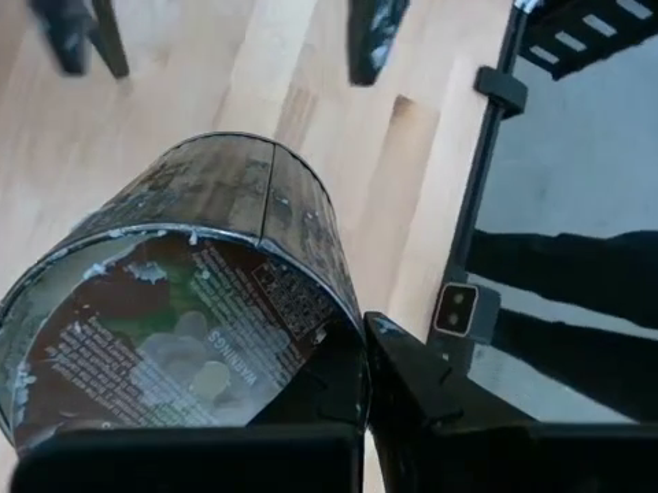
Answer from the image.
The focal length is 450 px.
Input: Less than 3.7 m from the camera: is that where point (577, 117) is?
A. No
B. Yes
Output: B
Input: Which would the camera see as farther away: point (309, 315) or point (590, 76)?
A. point (590, 76)
B. point (309, 315)
Output: A
Input: Find the distance between point (148, 275) and point (309, 315).
A. 0.02 m
B. 0.03 m
Output: B
Input: Of point (243, 217) and point (606, 80), which is a longer way from the camera?
A. point (606, 80)
B. point (243, 217)
Output: A
Input: Quick one: depth of point (494, 193)?
A. 0.89 m
B. 3.51 m
C. 1.40 m
D. 2.22 m
Output: C
